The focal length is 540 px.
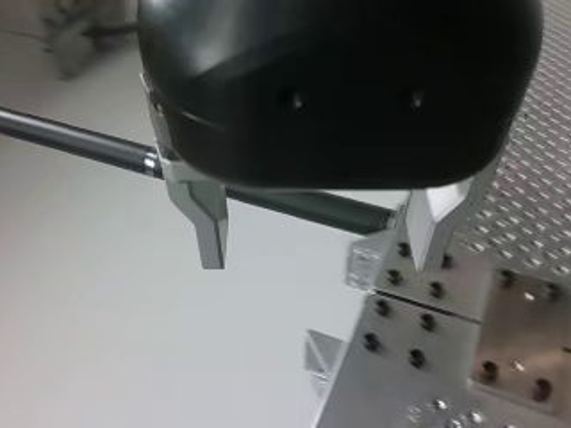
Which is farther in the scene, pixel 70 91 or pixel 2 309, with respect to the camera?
pixel 70 91

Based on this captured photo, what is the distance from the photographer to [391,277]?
39.0cm

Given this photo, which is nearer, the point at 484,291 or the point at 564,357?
the point at 564,357

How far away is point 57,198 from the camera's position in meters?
1.517

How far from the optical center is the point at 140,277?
130.1 cm

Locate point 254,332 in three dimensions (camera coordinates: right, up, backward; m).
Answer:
(-0.069, -0.262, -1.186)

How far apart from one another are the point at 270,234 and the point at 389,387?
3.546 ft

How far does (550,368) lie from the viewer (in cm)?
33.1

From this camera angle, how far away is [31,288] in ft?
4.203

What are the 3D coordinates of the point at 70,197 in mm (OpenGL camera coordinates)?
(-602, 47, -1519)

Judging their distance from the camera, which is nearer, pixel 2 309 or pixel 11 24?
pixel 2 309

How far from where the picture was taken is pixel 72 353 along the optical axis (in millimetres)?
1146

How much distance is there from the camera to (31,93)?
6.202 ft

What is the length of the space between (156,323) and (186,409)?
22.3cm

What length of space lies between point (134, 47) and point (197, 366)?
1.435 m

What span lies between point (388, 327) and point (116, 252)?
111.6 centimetres

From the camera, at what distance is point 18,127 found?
23.30 inches

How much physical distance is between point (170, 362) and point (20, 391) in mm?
299

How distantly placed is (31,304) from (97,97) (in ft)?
2.814

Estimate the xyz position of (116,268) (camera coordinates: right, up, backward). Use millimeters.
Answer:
(-413, -133, -1321)

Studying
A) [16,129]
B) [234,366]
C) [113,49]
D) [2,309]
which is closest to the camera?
[16,129]

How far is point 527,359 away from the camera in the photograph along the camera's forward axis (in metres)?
0.335

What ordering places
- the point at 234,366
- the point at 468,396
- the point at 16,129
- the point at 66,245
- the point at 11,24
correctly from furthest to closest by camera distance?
the point at 11,24 > the point at 66,245 > the point at 234,366 > the point at 16,129 > the point at 468,396
